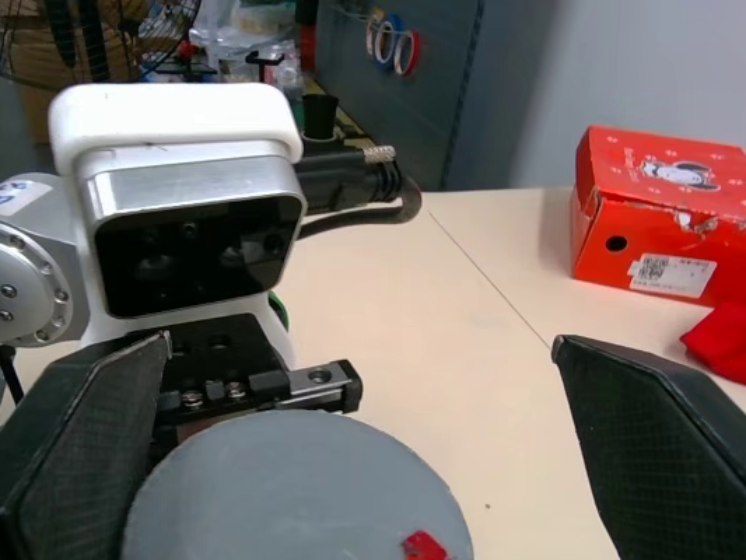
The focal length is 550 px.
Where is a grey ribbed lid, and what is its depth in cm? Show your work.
Location: (268, 528)
Edge pixels: (125, 541), (469, 541)
Apparent span = 469 - 125 = 344 px
Actual span ~ 4.5 cm
Distance = focal length * actual span / apparent span = 550 * 4.5 / 344 = 7.2 cm
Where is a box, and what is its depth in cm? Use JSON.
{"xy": [672, 216], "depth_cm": 45.7}
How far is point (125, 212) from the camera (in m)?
0.099
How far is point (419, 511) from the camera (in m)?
0.076
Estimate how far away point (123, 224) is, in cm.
10.1
